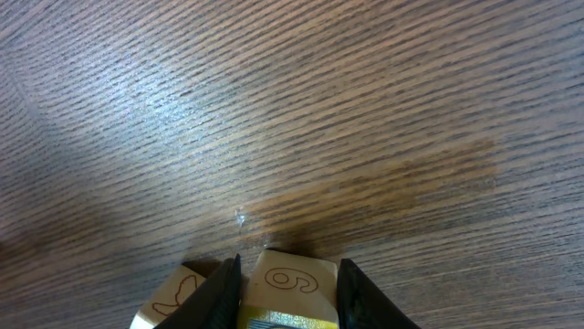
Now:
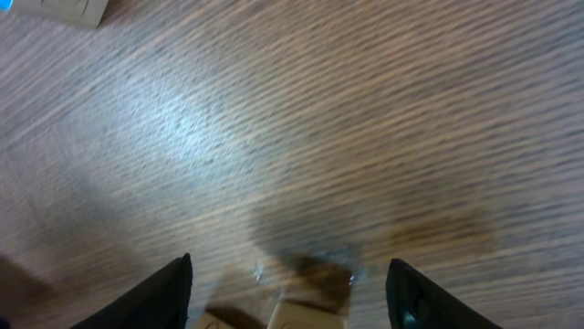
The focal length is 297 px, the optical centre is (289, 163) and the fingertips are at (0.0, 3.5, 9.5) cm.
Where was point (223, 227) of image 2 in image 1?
[202, 168]
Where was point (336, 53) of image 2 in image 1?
out of view
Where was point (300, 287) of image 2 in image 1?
[286, 233]
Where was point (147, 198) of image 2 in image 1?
[116, 137]
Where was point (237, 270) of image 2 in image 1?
[218, 218]
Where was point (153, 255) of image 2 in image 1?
[124, 203]
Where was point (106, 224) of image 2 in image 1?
[69, 169]
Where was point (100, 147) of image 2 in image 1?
[60, 78]
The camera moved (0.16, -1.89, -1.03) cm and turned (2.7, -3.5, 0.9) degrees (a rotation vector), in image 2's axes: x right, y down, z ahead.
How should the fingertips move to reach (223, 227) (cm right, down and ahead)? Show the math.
Same point in image 1: (202, 168)
Lens distortion: small
Corrected for the turn = (202, 168) rotated by (-2.7, 3.5, -0.9) degrees = (221, 183)
Disparity in y = 183 - 227 = -44 px
Pixels from centre = 183 - 163 = 20 px
Depth = (focal length × move down - pixels from centre × move ahead) / disparity = (297 × (-1.89) - 20 × (-1.03)) / (-44) = (-561.33 - (-20.6)) / (-44) = -540.73 / (-44) = 12.3 cm
Right of the camera = (x - centre x) × depth / focal length = (223 - 289) × 12.3 / 297 = -2.7 cm
Down from the camera = (y - centre y) × depth / focal length = (227 - 163) × 12.3 / 297 = 2.7 cm
From the fingertips = (right, down, depth) - fingertips = (-2.7, 2.7, 12.3) - (0.0, 3.5, 9.5) = (-2.7, -0.8, 2.8) cm
Between the fingers? no
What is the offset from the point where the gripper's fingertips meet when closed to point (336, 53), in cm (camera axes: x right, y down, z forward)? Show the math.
Same point in image 1: out of view, so can't triangulate
Depth ≈ 9.8 cm
Right of the camera = (x - centre x) × depth / focal length = (336 - 289) × 9.8 / 297 = 1.6 cm
Down from the camera = (y - centre y) × depth / focal length = (53 - 163) × 9.8 / 297 = -3.6 cm
From the fingertips = (right, down, depth) - fingertips = (1.6, -3.6, 9.8) - (0.0, 3.5, 9.5) = (1.6, -7.1, 0.3) cm
Between the fingers? no
